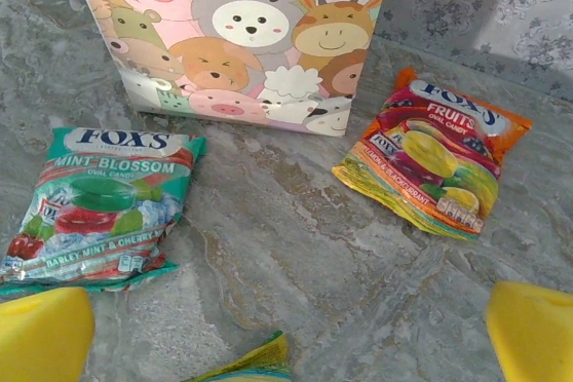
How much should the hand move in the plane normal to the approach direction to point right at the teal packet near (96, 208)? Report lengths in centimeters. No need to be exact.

14 left, 9 down

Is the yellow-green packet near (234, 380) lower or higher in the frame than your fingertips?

lower

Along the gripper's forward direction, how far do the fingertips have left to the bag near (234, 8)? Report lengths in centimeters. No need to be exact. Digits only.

21

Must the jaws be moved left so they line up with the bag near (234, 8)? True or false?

true

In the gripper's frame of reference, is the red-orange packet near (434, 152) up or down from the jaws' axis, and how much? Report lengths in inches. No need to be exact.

3 down

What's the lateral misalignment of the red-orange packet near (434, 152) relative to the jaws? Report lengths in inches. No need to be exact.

5 right

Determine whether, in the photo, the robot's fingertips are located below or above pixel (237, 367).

above

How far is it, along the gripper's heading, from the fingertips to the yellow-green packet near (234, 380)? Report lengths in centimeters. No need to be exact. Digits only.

10

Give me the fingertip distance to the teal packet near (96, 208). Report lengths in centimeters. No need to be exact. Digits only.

25

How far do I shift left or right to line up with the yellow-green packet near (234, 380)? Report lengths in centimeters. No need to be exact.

3 left

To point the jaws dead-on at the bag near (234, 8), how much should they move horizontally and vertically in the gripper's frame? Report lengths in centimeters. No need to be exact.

3 left, 5 up

